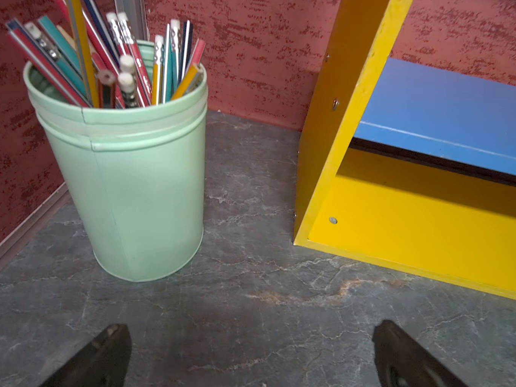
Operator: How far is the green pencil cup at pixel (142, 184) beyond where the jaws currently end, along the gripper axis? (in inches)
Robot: approximately 3.2 inches
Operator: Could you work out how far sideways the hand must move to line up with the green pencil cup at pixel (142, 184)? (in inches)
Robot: 2.7 inches to the left
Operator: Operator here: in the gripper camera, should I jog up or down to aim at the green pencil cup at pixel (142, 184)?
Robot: up
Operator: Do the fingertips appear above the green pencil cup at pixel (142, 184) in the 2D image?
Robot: no
